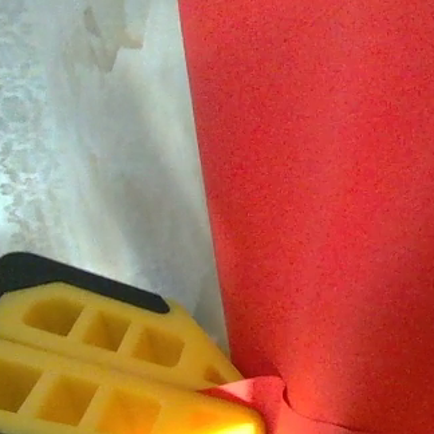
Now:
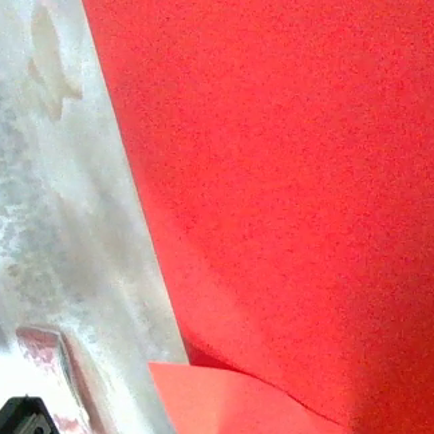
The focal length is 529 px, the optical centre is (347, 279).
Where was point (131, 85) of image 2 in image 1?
[206, 32]
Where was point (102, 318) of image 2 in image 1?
hidden
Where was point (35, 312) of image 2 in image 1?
hidden
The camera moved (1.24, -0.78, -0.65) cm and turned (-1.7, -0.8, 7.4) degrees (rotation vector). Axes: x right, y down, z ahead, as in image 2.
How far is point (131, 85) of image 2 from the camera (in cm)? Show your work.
Same point in image 1: (206, 32)
Lens distortion: small
With the camera's turn undone = (206, 32) rotated by (1.7, 0.8, -7.4) degrees = (180, 34)
Parallax in y = 34 - 85 = -51 px
Pixels from centre = 34 - 279 = -245 px
Depth = (focal length * move down - pixels from centre * move ahead) / parallax = (529 * (-0.78) - (-245) * (-0.65)) / (-51) = (-412.62 - 159.25) / (-51) = -571.87 / (-51) = 11.2 cm
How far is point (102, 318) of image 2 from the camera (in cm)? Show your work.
Same point in image 1: hidden, so can't triangulate
Depth by eye: about 20.4 cm
